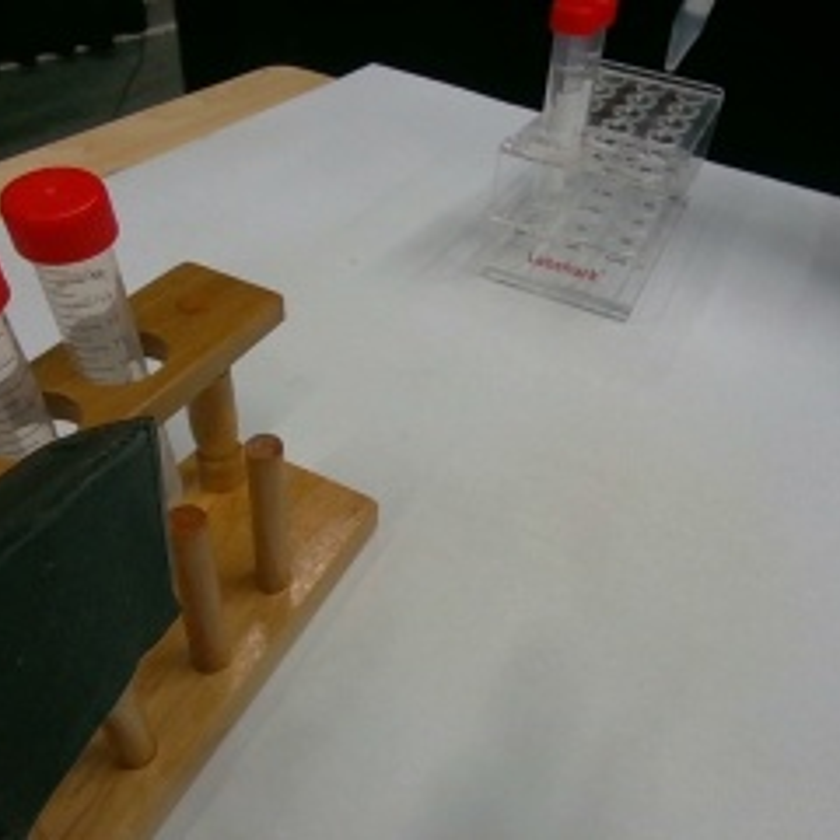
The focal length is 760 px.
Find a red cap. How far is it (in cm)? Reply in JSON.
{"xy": [50, 201], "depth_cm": 15.2}
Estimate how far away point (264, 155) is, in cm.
48.3
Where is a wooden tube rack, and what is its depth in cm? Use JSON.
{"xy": [208, 313], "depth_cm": 20.7}
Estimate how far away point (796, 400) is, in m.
0.346
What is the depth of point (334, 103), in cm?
55.8
